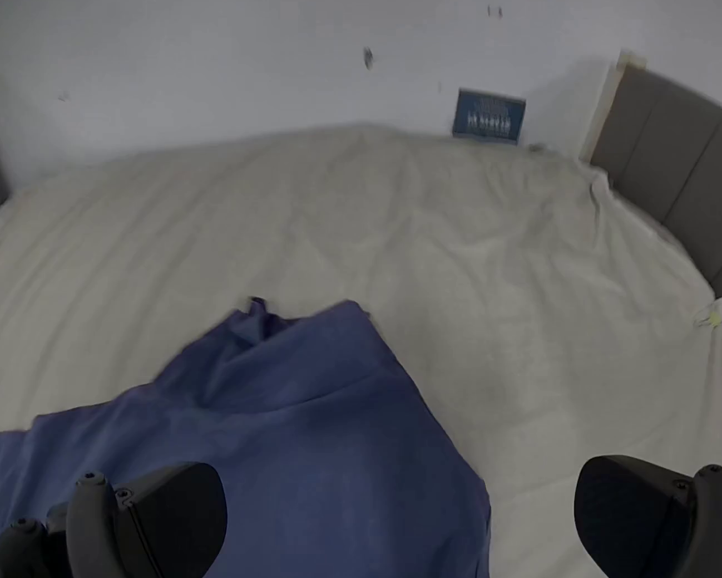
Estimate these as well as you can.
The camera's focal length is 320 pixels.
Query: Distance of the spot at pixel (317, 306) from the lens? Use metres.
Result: 0.31 m
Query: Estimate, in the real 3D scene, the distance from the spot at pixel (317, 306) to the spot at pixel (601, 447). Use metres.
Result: 0.30 m
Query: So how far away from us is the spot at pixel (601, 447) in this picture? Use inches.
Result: 8 in
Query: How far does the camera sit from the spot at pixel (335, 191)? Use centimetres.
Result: 47 cm
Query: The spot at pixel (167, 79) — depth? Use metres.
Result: 0.62 m
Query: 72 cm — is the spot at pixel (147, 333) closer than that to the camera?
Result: yes
